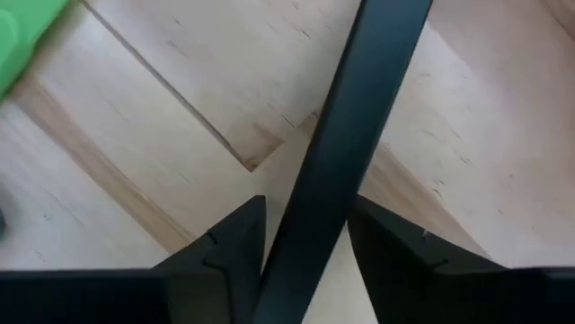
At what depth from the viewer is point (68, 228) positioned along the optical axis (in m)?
0.112

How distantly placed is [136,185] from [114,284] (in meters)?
0.086

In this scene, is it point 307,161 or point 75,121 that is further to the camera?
point 75,121

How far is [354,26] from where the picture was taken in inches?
3.05

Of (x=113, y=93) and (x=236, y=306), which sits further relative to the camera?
(x=113, y=93)

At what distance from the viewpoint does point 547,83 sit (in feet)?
0.375

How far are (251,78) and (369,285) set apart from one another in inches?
3.22

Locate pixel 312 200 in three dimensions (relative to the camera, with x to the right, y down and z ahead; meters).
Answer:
(0.007, 0.011, 0.085)

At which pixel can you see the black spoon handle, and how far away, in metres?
(346,135), 0.081 metres

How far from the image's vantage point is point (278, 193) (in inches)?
4.47

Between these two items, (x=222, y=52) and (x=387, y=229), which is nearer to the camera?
(x=387, y=229)

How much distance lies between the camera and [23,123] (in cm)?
10.9

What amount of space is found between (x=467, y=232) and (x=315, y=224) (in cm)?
7.2

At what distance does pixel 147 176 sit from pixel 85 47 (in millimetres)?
53

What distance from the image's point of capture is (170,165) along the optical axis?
112 millimetres

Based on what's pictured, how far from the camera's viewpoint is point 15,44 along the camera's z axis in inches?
4.00

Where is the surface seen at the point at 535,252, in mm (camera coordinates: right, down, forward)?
(101, 36, 118)

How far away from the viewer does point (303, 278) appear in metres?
0.089
